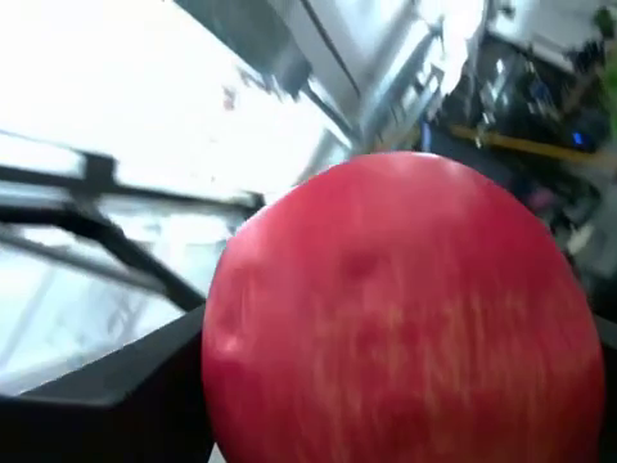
**For my depth test, please say which of the point at 212,373 and the point at 504,94 is the farther object.**
the point at 504,94

**Give an estimate of the distance between the point at 212,373 and the point at 432,232. Give it in cm.**
4.4 cm

**In the actual world, the point at 118,187 is how far from the point at 474,335 (cm)?**
157.4 cm

**camera to the point at 118,187 distance pls
Give it in cm.**
147.6 cm

**Need depth of the point at 474,335 from the camera. Give it in cm.**
5.9 cm

**Camera distance of the point at 212,414 (cm)?**
7.2 cm

